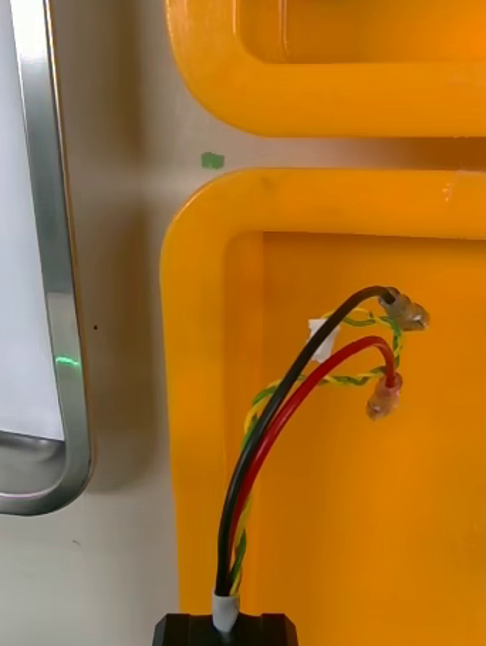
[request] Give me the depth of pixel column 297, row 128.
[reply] 13.0 cm
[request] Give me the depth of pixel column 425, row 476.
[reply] 22.6 cm
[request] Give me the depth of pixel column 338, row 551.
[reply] 24.4 cm
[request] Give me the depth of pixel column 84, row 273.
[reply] 22.2 cm
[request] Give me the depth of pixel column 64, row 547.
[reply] 27.2 cm
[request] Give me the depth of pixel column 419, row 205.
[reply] 13.1 cm
